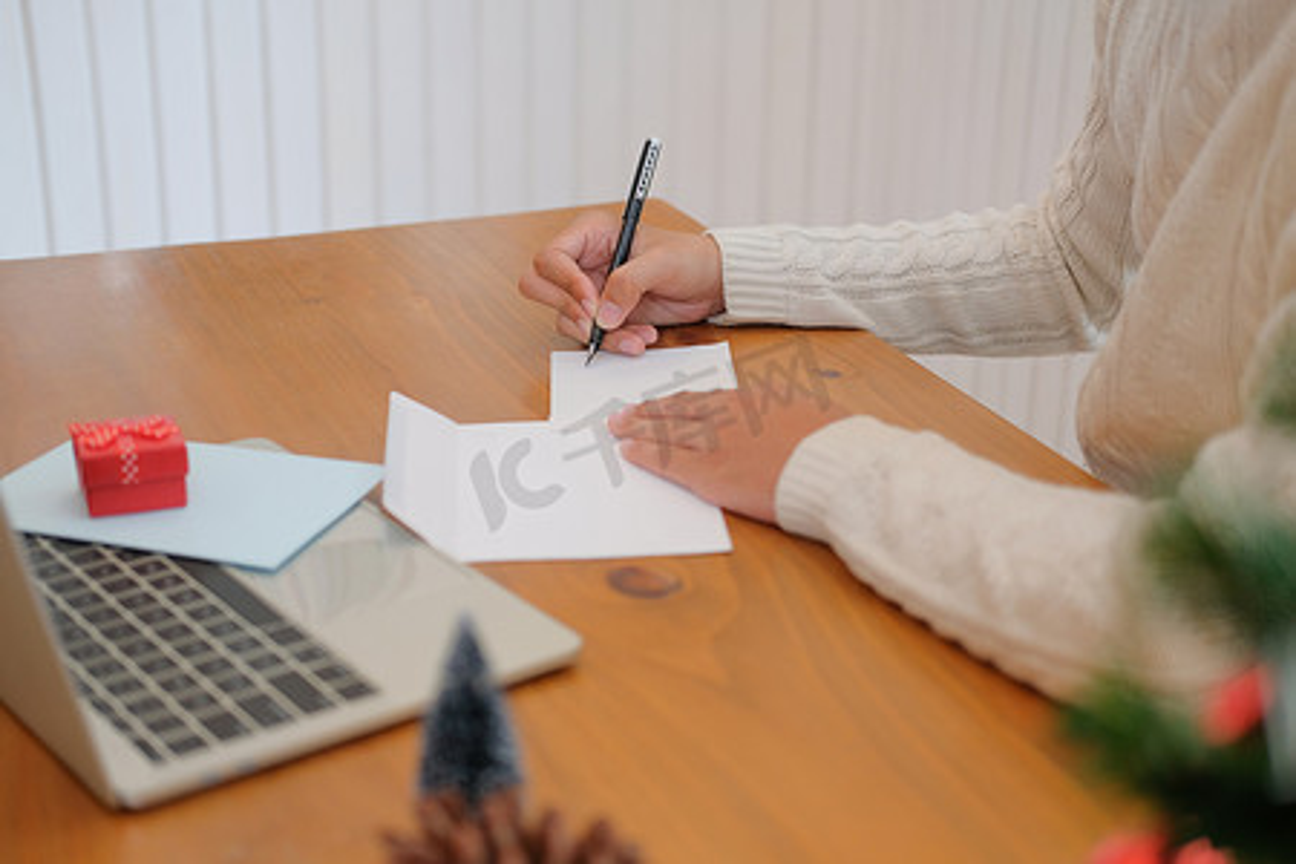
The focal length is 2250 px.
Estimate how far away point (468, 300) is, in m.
1.52
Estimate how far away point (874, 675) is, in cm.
104.1
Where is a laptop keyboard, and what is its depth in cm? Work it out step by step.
Pixel: (180, 649)
Endpoints: (38, 583), (361, 698)
Size in the image = √((361 − 38)² + (698 − 583)²) = 343 px
Actual size ≈ 15.5 cm
Distance from the camera = focal length × actual size / size in the image = 2250 × 15.5 / 343 = 101.7 cm
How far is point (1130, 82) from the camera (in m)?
1.46
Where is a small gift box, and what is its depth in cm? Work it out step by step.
Pixel: (131, 465)
Endpoints: (76, 456), (188, 470)
Size in the image = √((188 − 76)² + (470 − 456)²) = 113 px
Actual size ≈ 5.7 cm
Distance from the camera = focal length × actual size / size in the image = 2250 × 5.7 / 113 = 113.5 cm
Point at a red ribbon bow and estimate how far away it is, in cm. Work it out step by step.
Pixel: (122, 427)
Endpoints: (73, 436), (177, 427)
Size in the image = √((177 − 73)² + (436 − 427)²) = 104 px
Actual size ≈ 5.3 cm
Distance from the camera = focal length × actual size / size in the image = 2250 × 5.3 / 104 = 114.7 cm
